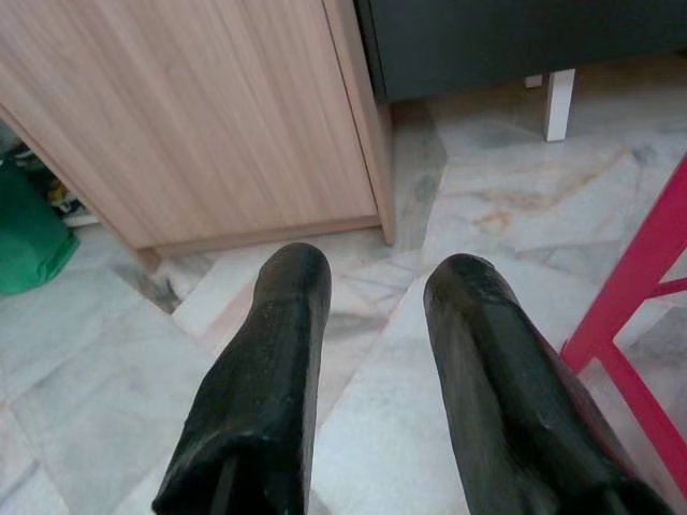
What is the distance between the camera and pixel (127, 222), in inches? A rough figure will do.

That's 34 in.

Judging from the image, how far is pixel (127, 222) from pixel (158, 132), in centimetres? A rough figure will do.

Approximately 26 cm.

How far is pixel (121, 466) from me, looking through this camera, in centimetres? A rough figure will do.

Close to 71 cm.

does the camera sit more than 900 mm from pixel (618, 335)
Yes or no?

No

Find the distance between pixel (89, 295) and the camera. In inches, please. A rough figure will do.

It's about 39 in away.

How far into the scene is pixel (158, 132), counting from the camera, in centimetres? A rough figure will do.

About 71 cm from the camera.

